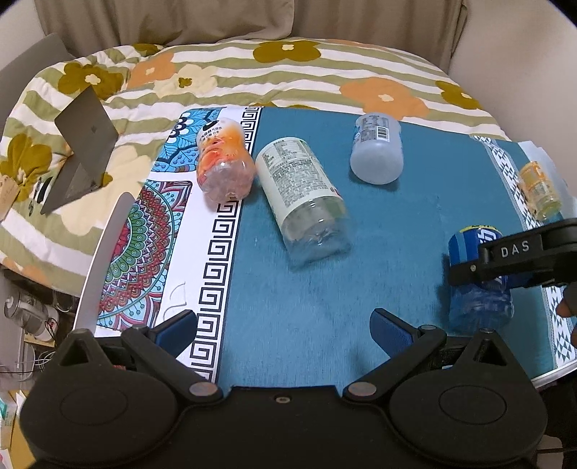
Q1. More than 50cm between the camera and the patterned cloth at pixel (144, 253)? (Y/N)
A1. N

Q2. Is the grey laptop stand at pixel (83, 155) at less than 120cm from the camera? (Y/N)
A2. Y

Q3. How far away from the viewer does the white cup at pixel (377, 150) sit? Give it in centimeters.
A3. 25.0cm

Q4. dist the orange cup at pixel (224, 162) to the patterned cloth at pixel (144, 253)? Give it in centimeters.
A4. 12.3cm

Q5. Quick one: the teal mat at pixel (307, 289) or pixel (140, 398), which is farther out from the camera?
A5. The teal mat at pixel (307, 289)

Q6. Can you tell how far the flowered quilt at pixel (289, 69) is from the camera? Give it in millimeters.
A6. 788mm

